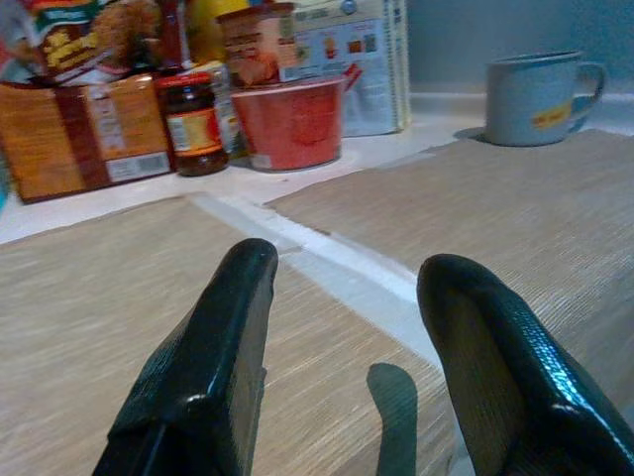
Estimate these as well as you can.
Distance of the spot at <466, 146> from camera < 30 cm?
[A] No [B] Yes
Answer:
A
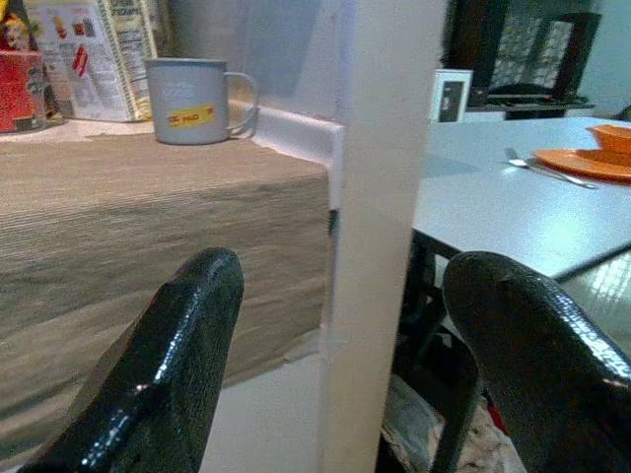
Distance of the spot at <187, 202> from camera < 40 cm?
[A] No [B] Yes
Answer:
B
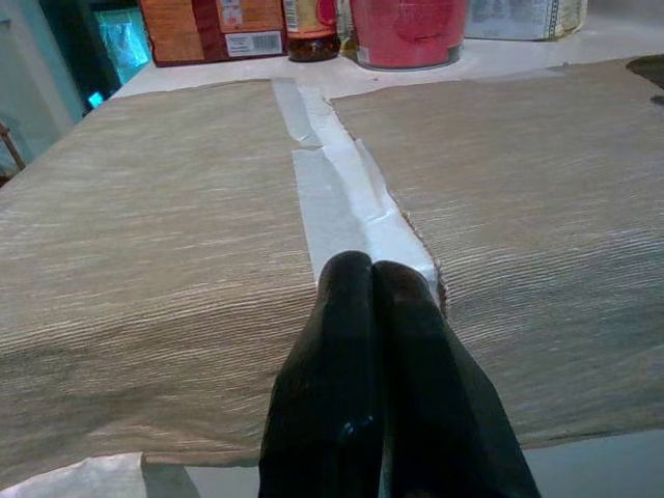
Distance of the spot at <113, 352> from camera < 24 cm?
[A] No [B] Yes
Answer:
B
